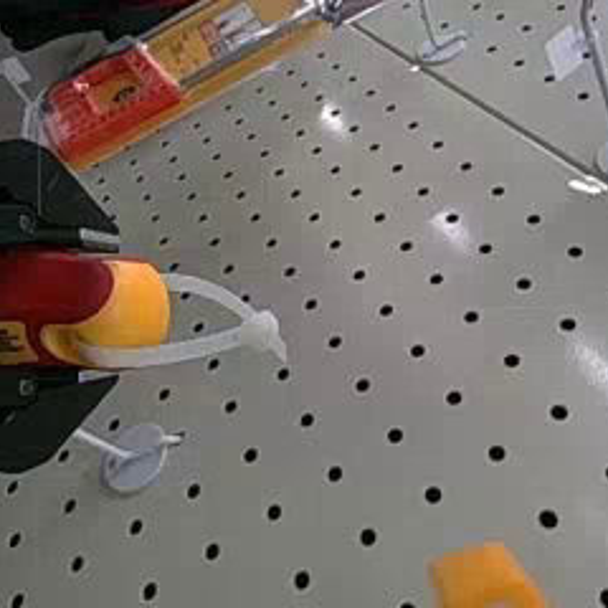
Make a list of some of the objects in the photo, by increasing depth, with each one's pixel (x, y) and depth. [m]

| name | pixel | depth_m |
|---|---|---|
| metal pegboard hook | [133, 464] | 0.254 |
| orange plastic object | [97, 107] | 0.316 |
| orange plastic object | [186, 46] | 0.335 |
| metal pegboard hook | [439, 49] | 0.391 |

